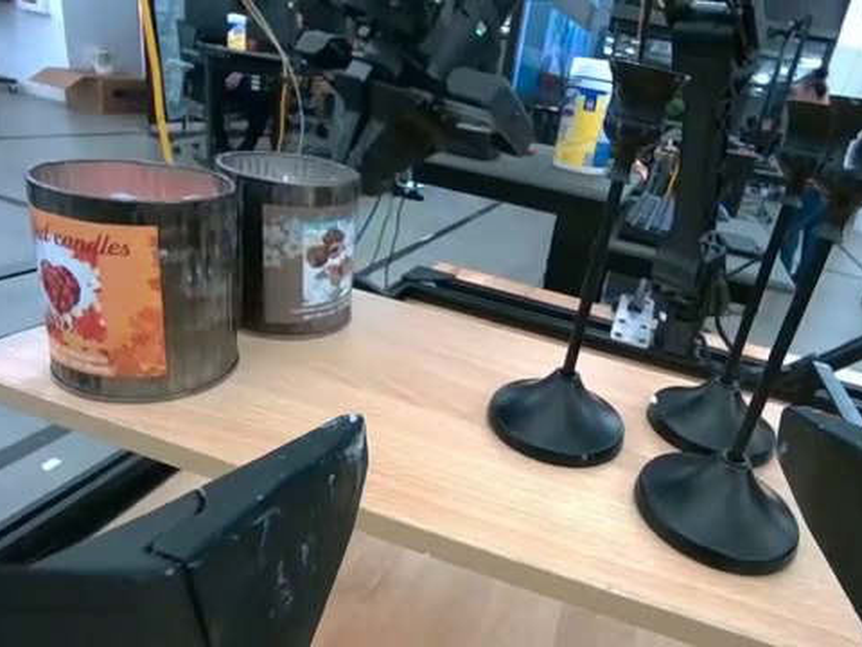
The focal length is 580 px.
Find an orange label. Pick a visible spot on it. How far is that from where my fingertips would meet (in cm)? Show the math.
Where the fingertips would meet: at (568, 431), depth: about 11.0 cm
Orange label: at (97, 257), depth: about 21.8 cm
Ahead = object depth - fingertip depth = 21.8 - 11.0 = 10.8 cm
Right of the fingertips: about -16.8 cm
Down from the fingertips: about -4.6 cm
Distance = sqrt(ahead^2 + right^2 + down^2) = sqrt(10.8^2 + (-16.8)^2 + (-4.6)^2) = 20.5 cm
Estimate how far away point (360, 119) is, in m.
0.35
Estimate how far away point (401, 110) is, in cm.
34.3
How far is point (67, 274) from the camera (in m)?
0.22
